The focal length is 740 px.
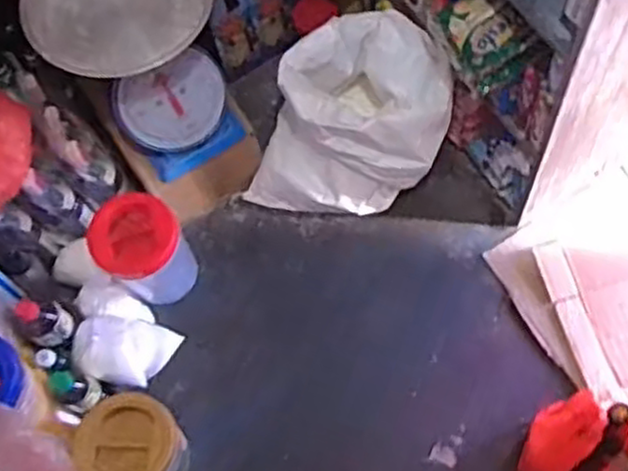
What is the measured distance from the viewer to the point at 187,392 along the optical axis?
1.491 meters

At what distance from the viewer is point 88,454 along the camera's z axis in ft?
4.089

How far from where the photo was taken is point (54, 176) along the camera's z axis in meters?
1.506

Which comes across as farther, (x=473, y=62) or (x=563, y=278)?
(x=563, y=278)

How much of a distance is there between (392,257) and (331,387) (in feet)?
0.971

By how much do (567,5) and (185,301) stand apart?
0.944m

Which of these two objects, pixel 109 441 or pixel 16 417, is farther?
pixel 109 441

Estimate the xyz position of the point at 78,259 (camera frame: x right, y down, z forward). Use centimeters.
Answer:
(-47.0, 4.7, 153.8)

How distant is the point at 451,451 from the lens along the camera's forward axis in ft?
4.671

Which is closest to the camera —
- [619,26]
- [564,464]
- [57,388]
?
[619,26]

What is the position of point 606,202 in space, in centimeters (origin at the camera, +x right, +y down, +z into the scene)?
(63.8, -7.2, 156.6)

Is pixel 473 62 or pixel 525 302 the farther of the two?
pixel 525 302

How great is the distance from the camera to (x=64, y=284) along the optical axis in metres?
1.545

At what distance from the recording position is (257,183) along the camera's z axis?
1628mm

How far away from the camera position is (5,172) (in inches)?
53.42

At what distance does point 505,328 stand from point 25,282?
0.959 metres

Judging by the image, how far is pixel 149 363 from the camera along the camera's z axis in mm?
1488

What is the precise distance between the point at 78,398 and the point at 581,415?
865 mm

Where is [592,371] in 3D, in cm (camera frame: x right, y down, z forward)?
(54.0, 26.5, 140.4)

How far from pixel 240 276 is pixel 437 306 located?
1.360ft

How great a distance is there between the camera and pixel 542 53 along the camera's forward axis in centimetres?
117.6

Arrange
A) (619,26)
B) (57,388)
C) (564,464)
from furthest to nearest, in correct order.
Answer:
(57,388), (564,464), (619,26)

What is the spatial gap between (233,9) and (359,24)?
0.324m
